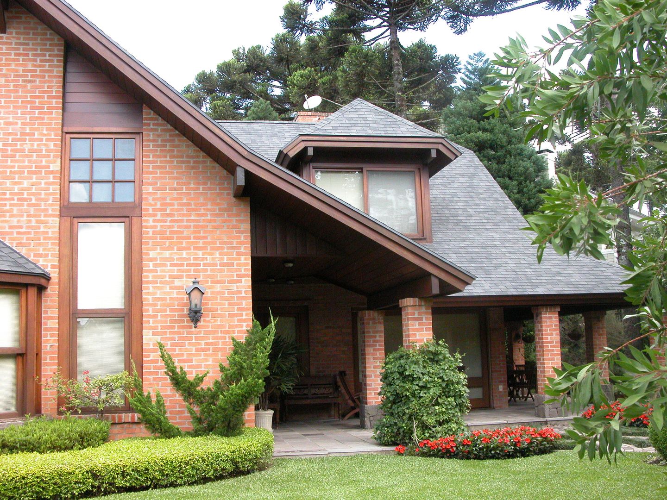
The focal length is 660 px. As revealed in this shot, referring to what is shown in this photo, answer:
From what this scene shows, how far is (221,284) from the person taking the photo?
9328mm

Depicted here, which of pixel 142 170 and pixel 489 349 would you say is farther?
pixel 489 349

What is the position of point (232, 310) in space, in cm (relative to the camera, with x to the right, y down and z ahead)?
(-144, 86, 931)

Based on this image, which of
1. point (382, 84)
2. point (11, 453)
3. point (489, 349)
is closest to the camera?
point (11, 453)

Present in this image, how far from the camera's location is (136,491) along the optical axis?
24.1ft

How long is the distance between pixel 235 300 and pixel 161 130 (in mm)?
2663

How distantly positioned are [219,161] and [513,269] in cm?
622

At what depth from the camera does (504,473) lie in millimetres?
7781

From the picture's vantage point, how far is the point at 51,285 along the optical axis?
878 centimetres

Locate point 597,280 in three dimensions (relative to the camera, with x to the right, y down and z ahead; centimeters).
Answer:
(502, 59, 1248)

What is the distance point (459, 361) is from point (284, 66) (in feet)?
78.3

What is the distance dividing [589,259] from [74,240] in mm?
9782

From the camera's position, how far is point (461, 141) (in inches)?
948

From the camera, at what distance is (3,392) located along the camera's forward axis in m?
8.20

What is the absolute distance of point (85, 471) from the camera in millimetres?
7105

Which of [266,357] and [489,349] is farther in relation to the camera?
[489,349]

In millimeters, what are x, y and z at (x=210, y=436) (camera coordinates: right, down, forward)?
(-1539, 2340, 8219)

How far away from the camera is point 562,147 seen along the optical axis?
109 ft

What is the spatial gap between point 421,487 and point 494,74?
4.60m

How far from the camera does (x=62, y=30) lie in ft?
29.3

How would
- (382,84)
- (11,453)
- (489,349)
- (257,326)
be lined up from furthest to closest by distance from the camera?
(382,84) → (489,349) → (257,326) → (11,453)

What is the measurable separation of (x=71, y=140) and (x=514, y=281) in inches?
310
